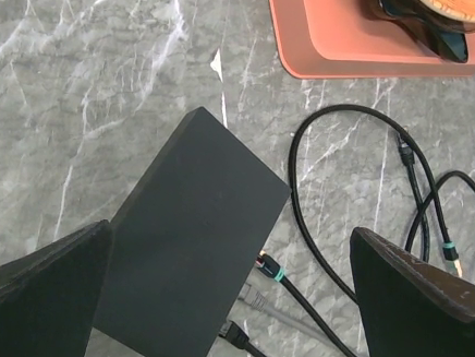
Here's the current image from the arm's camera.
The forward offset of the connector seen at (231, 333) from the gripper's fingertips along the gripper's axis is 31 millimetres.
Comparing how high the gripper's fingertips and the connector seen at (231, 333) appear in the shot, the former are higher.
